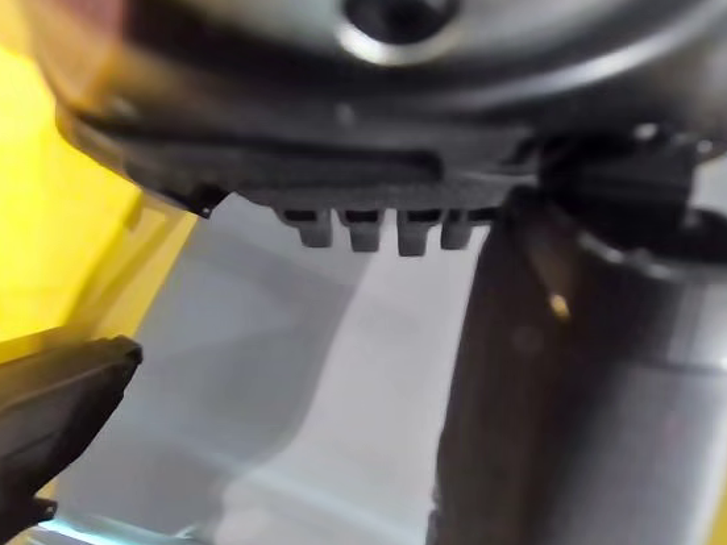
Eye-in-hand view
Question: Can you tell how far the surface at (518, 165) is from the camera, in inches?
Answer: ~1.9in.

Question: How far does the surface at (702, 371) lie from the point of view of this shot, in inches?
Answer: ~1.4in.

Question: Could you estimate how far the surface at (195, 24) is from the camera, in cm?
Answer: ~4.4cm.

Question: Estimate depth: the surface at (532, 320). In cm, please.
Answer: ~4.5cm.

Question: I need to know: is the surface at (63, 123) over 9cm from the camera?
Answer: Yes.

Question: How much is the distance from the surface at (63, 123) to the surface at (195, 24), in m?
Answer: ~0.216m.

